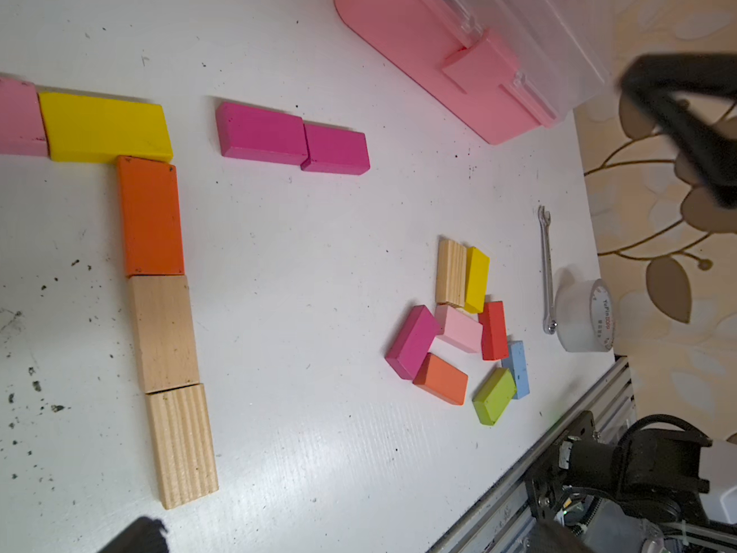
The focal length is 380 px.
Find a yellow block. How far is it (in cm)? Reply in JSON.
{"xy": [97, 128], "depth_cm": 19.7}
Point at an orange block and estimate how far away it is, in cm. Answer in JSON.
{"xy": [146, 180], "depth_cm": 20.9}
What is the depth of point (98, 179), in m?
0.207
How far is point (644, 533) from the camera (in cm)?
65.2
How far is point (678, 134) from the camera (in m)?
0.173
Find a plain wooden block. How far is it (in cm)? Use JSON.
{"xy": [161, 312], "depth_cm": 20.9}
